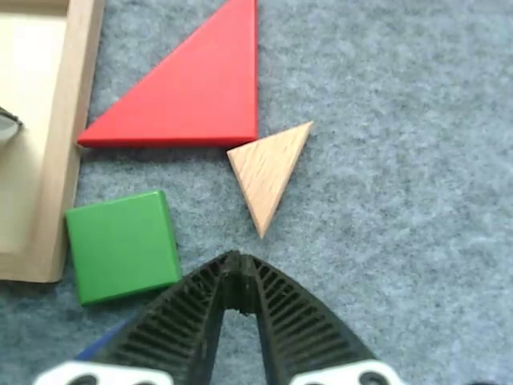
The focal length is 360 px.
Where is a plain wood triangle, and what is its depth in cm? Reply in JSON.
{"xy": [268, 164], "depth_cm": 13.1}
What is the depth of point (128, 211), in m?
0.13
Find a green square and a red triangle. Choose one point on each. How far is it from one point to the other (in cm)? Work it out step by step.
Green square: at (123, 245), depth ≈ 12.8 cm
Red triangle: at (193, 91), depth ≈ 13.7 cm
Offset across the image ≈ 6.1 cm
Depth offset = 13.7 − 12.8 = 0.9 cm
Total distance = √(offset across the image² + depth offset²) = √(6.1² + 0.9²) = 6.2 cm
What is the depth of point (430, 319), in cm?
13.3
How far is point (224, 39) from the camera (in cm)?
14.1
